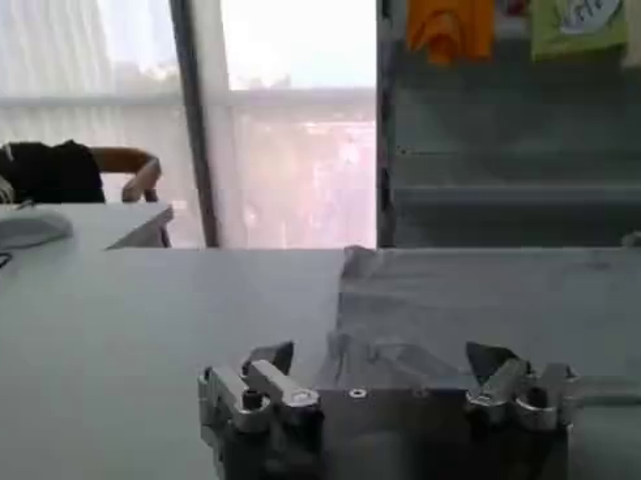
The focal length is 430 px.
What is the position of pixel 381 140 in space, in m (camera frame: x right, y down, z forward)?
(0.130, -0.209, 0.900)

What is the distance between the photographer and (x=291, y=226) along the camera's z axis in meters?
1.752

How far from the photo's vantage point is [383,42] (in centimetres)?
83.0

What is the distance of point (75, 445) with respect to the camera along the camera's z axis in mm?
259

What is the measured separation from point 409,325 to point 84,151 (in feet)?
5.132

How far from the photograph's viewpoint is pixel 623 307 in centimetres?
35.9

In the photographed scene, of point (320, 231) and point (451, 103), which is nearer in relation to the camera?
point (451, 103)

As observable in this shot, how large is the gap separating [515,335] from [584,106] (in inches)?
48.09

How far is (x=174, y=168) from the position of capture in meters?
1.781

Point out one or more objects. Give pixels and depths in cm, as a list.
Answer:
- metal shelf rack [563,157]: 124.4 cm

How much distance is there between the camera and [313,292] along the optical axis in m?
0.419

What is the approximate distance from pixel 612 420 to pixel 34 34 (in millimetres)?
2096

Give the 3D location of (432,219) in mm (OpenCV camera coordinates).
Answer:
(373, -67, 1401)

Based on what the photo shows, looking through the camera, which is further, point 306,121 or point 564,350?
point 306,121

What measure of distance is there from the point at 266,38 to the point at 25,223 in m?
1.172

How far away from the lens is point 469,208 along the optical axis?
136.9 centimetres

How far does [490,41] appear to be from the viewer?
88.5 centimetres

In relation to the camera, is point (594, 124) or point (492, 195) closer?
point (492, 195)
